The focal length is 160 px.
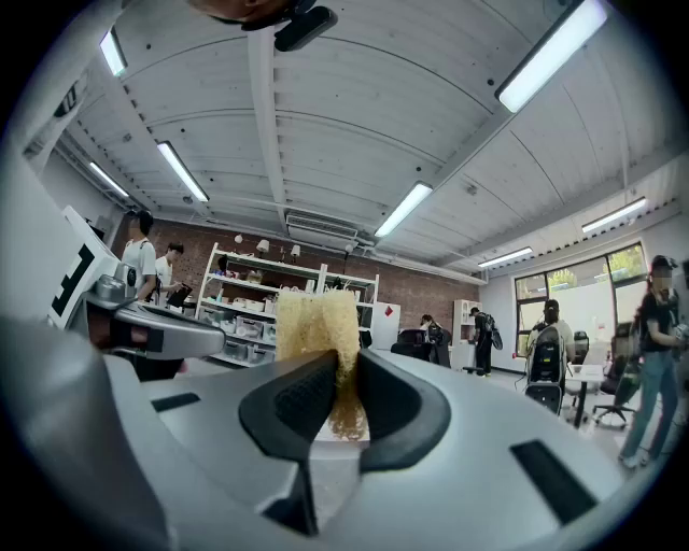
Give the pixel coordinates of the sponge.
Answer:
[315, 327]

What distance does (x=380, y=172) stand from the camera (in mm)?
1723

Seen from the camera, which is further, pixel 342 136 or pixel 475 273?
pixel 475 273

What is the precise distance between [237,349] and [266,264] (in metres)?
1.425

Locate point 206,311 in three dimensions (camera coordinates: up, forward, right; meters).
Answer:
(-0.647, 2.015, -2.294)

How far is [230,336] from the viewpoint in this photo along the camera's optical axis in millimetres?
2040

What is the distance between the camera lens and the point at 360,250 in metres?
3.435

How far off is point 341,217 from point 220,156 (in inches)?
77.28

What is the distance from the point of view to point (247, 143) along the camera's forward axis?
1.397m

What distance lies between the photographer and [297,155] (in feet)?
5.248

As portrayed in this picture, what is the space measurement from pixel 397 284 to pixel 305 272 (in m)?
2.071

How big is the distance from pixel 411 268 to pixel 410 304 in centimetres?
83.3

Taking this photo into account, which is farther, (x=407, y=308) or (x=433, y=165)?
(x=407, y=308)

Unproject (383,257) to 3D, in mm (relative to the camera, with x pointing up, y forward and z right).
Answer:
(273, 3331, 686)

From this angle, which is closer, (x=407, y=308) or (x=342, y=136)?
(x=342, y=136)

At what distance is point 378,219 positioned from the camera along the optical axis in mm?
2655

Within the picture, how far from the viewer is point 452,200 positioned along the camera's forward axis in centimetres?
189.7

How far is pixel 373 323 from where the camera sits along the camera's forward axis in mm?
2656
